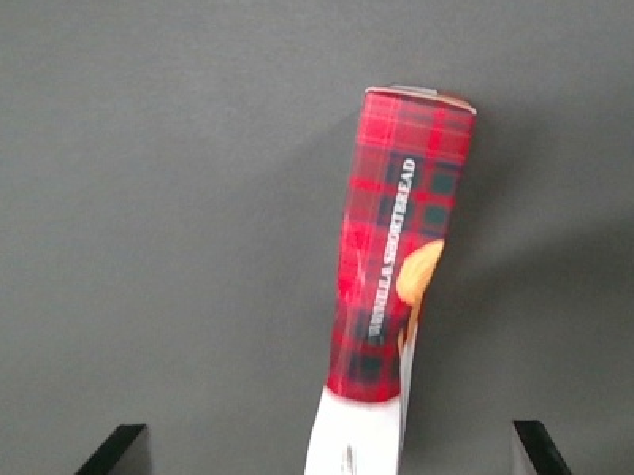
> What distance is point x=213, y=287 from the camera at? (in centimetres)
Roughly 35.6 centimetres
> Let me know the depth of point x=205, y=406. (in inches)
Roughly 14.8 inches
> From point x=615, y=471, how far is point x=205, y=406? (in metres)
Roughly 0.246 metres
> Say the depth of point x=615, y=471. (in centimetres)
Roughly 34.7 centimetres
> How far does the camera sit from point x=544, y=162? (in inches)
Roughly 12.2 inches
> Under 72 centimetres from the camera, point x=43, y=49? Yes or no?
Yes
